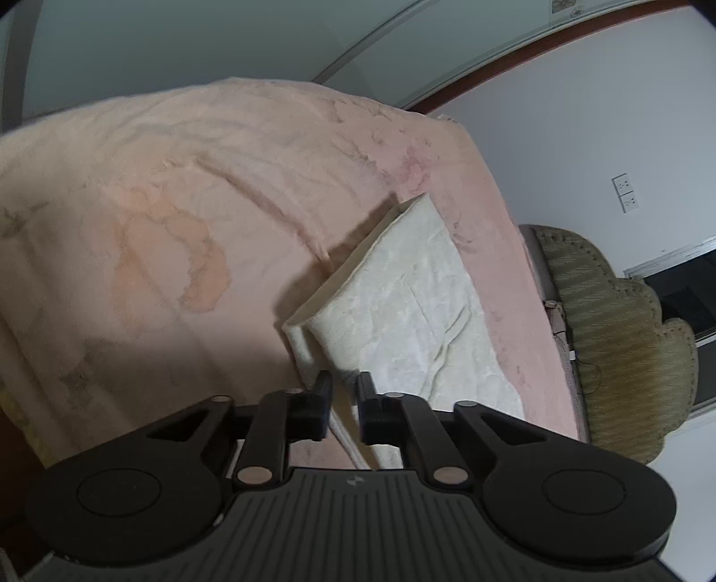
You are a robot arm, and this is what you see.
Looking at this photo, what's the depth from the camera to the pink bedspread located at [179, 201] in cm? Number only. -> 14.4
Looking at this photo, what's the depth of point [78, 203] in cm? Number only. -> 10.4
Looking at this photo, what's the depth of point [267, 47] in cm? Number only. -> 53.5
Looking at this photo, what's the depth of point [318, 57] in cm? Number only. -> 66.4
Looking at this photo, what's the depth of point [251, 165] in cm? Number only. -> 18.3
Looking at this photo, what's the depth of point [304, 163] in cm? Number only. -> 22.1
